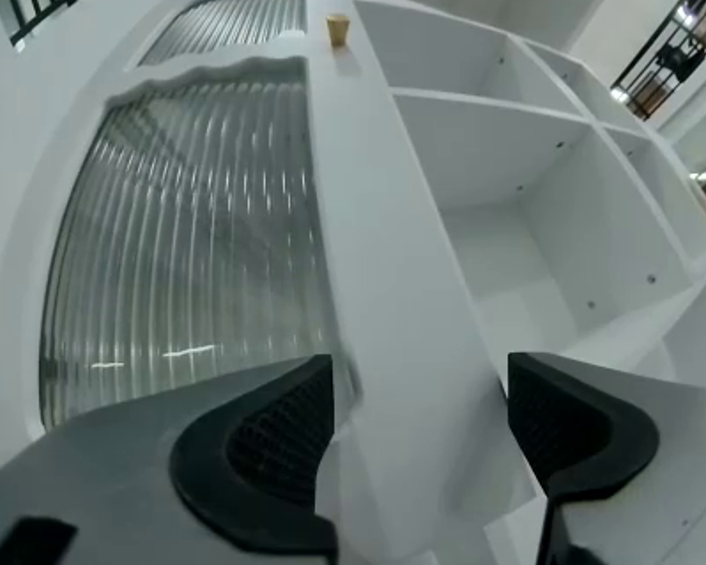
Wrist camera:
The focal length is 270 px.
Of pixel [506, 43] and pixel [598, 172], the camera is closer to pixel [598, 172].
Of the small brown knob at pixel [337, 32] and pixel [395, 92], the camera is closer to the small brown knob at pixel [337, 32].
Of pixel [335, 36] and pixel [620, 139], the camera is closer to pixel [335, 36].
Of pixel [492, 252] and pixel [620, 39], the camera is closer to pixel [492, 252].
